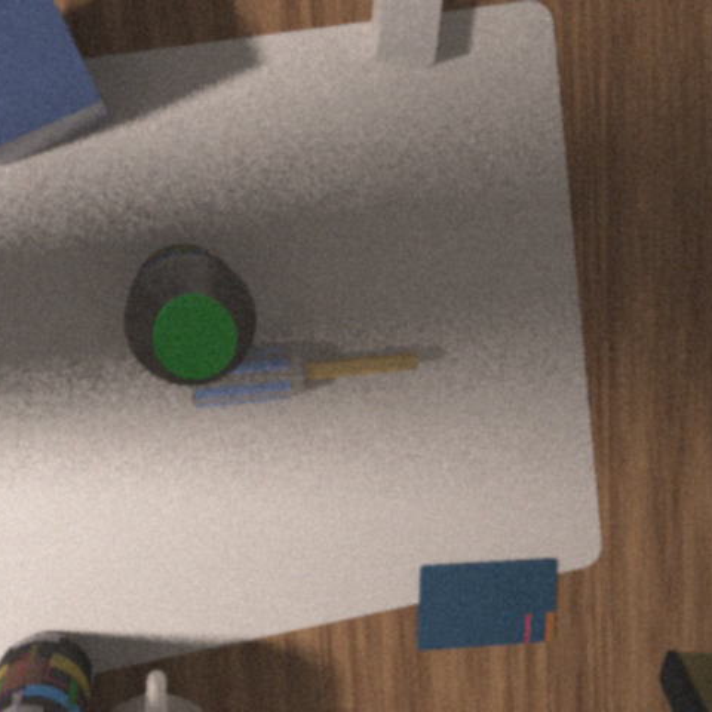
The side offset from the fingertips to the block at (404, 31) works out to 5.4 centimetres to the right.
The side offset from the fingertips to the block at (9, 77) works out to 12.1 centimetres to the left.
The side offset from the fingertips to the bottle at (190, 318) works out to 3.8 centimetres to the left.
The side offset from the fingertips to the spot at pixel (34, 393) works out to 14.0 centimetres to the left.
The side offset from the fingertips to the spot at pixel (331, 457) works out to 1.9 centimetres to the right.
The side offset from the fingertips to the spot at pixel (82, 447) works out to 11.7 centimetres to the left.
